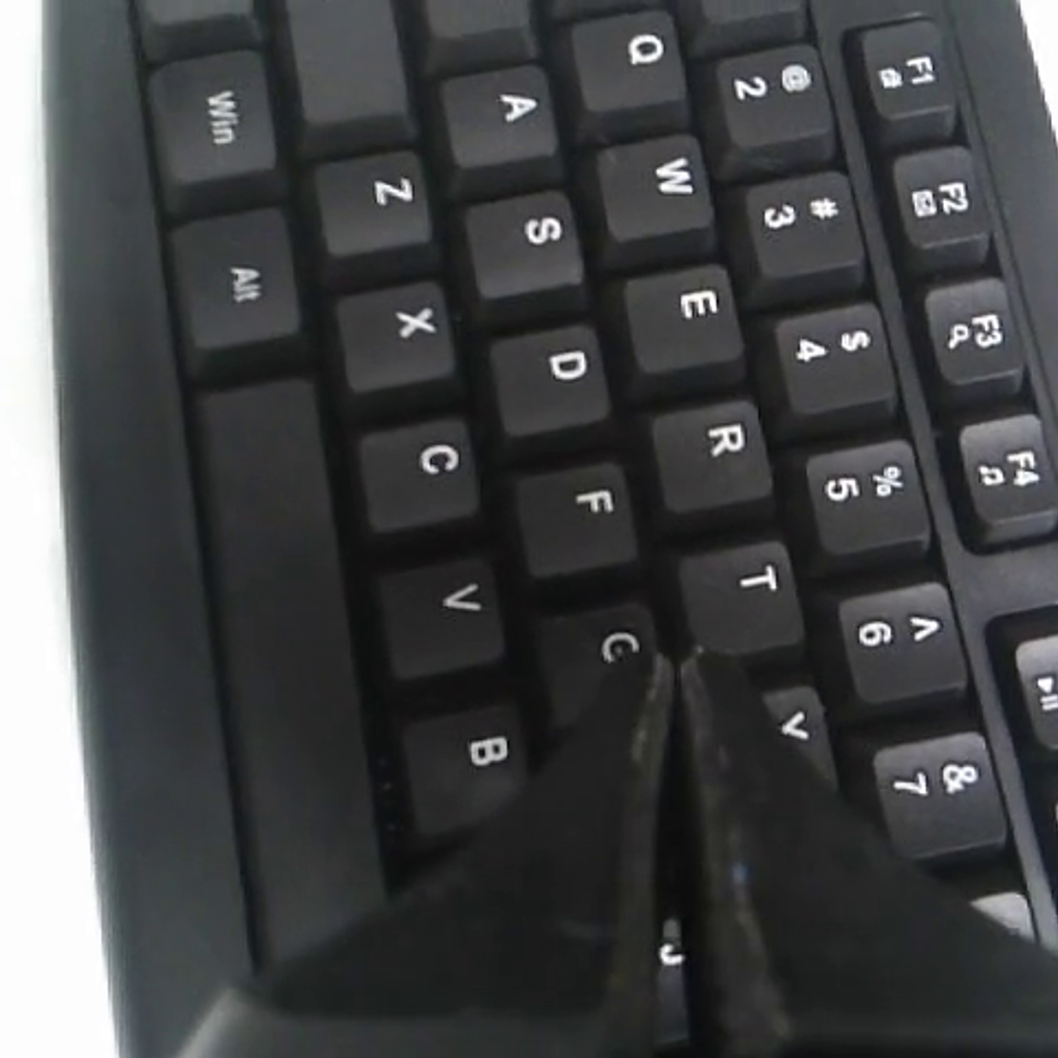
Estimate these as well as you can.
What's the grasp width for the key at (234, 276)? 0.6 inches
